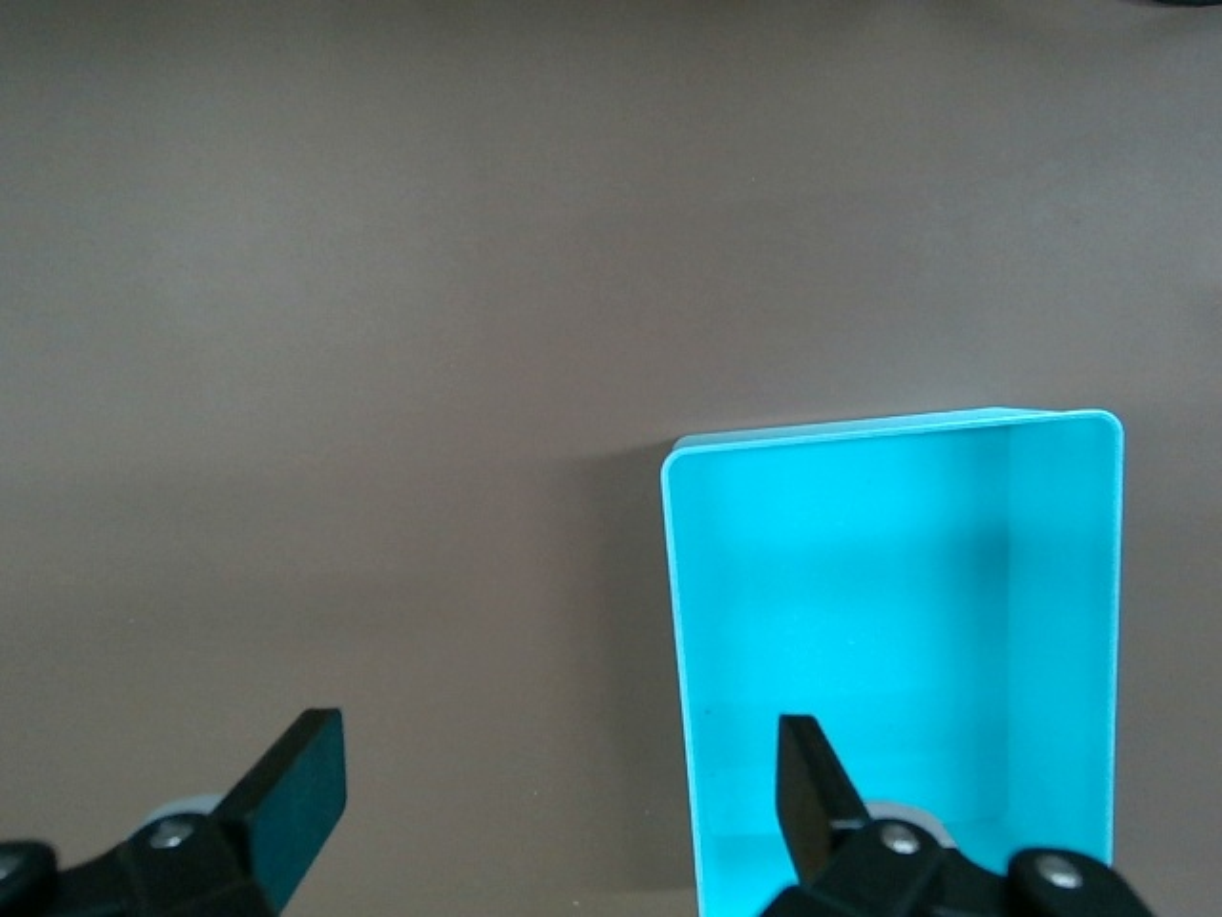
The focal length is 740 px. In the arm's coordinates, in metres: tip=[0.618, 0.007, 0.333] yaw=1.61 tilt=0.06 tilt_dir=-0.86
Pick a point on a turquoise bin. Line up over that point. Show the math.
Turquoise bin: at (902, 581)
Going straight down, the gripper lands at: (617, 475)
Offset right in the picture ~ 0.191 m
Offset up in the picture ~ -0.074 m
Picture right, in the arm's axes = (cos(yaw), sin(yaw)) = (cos(1.61), sin(1.61)) = (-0.039, 0.999)
Picture up, in the arm's axes = (-sin(yaw), cos(yaw)) = (-0.999, -0.039)
Move = offset right * picture right + offset up * picture up = 0.191 * (-0.039, 0.999) + (-0.074) * (-0.999, -0.039) = (0.066, 0.194) m
Goal = tip + move = (0.618, 0.007) + (0.066, 0.194) = (0.684, 0.201) m
Distance to move = sqrt(0.066**2 + 0.194**2) = 0.205 m
Lined up to begin with (within 0.02 m)? 0.205 >= 0.02, so no
